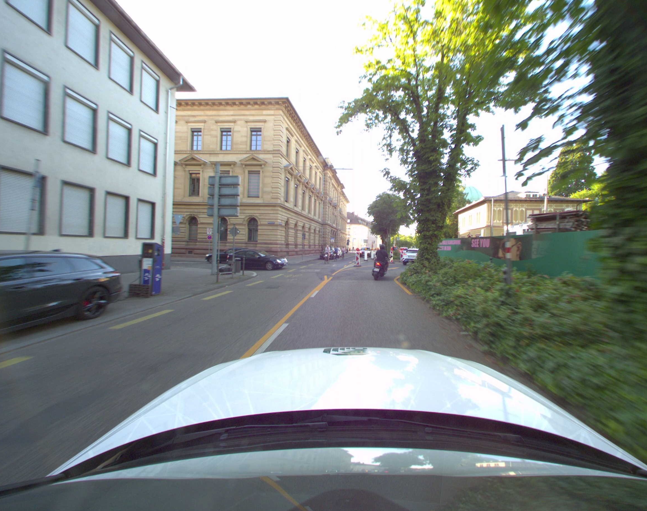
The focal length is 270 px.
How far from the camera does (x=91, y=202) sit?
467 inches

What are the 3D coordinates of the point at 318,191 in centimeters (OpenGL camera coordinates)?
(-73, 1035, -4368)

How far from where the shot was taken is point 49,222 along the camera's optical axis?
10.3 metres

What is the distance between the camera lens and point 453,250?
45.7 feet

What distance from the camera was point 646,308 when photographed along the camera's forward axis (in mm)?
2073

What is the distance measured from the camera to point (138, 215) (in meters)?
14.6

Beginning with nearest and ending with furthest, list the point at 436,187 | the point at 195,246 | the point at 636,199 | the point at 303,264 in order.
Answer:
the point at 636,199, the point at 436,187, the point at 303,264, the point at 195,246

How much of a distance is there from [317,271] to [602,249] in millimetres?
14796

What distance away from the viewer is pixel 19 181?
30.8 ft

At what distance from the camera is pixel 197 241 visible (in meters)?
29.2

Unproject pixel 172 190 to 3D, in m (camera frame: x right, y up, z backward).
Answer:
(-9.16, 3.94, -16.98)

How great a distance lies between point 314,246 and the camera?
44116 millimetres

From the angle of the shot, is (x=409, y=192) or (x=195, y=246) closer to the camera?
(x=409, y=192)

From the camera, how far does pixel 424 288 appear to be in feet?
27.0

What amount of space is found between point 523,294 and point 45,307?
929 centimetres

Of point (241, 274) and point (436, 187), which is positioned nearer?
point (436, 187)

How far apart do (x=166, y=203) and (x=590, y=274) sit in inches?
736

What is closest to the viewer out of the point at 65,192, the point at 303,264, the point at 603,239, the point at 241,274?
the point at 603,239

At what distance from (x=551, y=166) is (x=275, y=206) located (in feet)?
87.3

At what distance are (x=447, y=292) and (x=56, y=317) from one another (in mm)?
8279

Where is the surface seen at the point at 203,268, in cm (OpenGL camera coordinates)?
(-847, -88, -1997)

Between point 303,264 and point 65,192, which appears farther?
point 303,264

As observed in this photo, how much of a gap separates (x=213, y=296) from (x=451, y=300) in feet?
23.9
